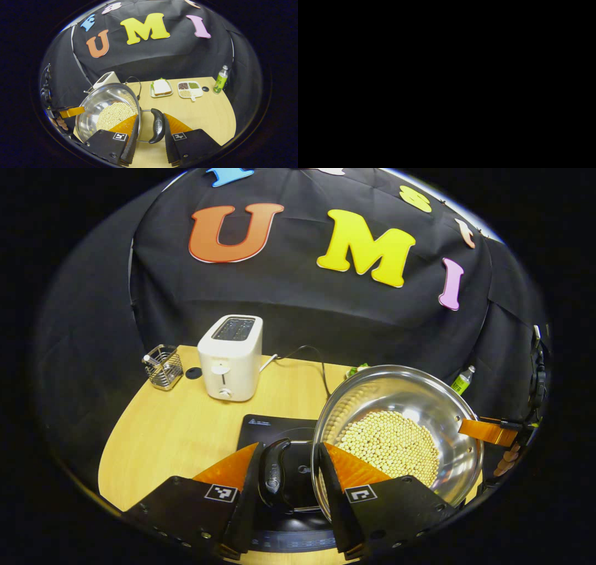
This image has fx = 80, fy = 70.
- Estimate how far from the lens the sandwich plate at (161, 88) is. No need to be exact.
- around 19 in
- Compute the depth of the surface at (203, 117) in camera coordinates. No need to be exact.
- around 11 in
- Which is further into the scene, the surface at (185, 72) or the surface at (147, 44)?
- the surface at (185, 72)
- Measure how far the surface at (185, 72) and the sandwich plate at (161, 88) are from each other. No need to be exact.
- around 14 in
- In terms of distance to the camera, which is greater: the surface at (142, 31) or the surface at (176, 70)?
- the surface at (176, 70)
